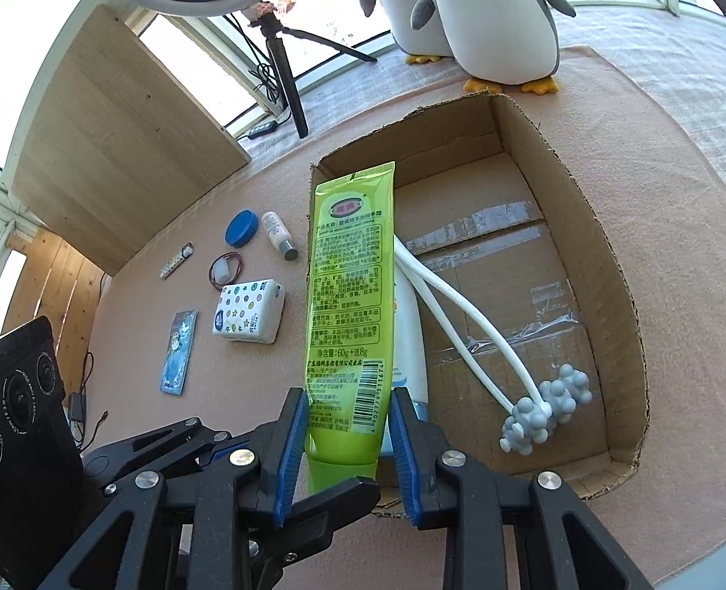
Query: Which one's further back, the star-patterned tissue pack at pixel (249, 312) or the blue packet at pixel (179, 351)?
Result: The blue packet
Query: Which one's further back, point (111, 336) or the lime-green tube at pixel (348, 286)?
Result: Point (111, 336)
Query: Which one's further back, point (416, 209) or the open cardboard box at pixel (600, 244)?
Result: Point (416, 209)
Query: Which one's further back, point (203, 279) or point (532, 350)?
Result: Point (203, 279)
